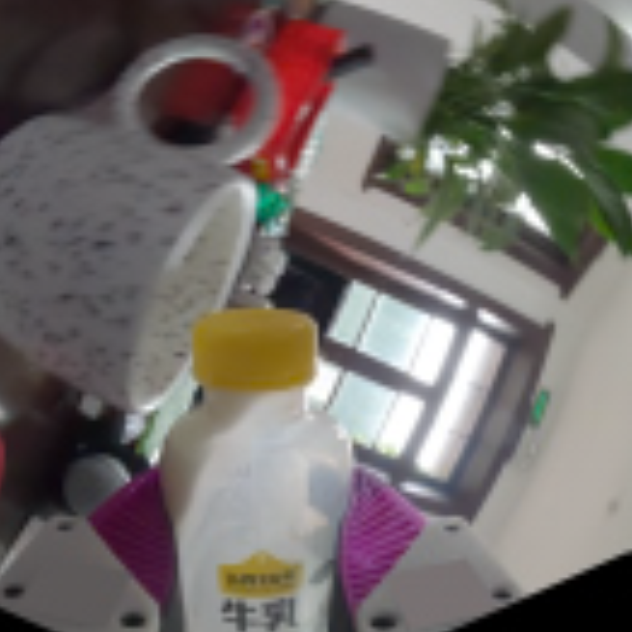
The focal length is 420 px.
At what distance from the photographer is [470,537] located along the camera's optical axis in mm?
99

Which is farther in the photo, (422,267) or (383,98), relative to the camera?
(422,267)

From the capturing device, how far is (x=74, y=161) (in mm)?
100

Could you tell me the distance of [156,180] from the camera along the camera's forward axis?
0.10 meters

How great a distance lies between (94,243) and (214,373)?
46 mm

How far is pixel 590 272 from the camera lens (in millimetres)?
3189

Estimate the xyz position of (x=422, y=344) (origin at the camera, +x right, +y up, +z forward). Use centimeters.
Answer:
(91.5, -25.0, 354.2)

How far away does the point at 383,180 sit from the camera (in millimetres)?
3127

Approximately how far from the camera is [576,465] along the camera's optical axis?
272.9 centimetres

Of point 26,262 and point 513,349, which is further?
point 513,349

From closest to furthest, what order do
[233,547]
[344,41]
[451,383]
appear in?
[233,547] < [344,41] < [451,383]

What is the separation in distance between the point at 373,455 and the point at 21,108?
11.990 ft

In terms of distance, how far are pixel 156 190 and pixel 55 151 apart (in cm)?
3.8

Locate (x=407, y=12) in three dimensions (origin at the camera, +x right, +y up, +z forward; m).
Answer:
(0.312, 0.884, 0.991)

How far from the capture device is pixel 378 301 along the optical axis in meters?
3.53

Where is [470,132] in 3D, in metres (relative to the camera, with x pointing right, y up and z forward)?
(0.197, 0.219, 0.461)

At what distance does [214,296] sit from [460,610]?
152mm

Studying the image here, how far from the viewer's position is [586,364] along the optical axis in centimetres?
306.3

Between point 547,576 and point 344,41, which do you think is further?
point 547,576

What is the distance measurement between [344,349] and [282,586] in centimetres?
342.4

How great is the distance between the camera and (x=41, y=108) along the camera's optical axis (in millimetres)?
111

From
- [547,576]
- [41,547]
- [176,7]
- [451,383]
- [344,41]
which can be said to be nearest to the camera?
[41,547]
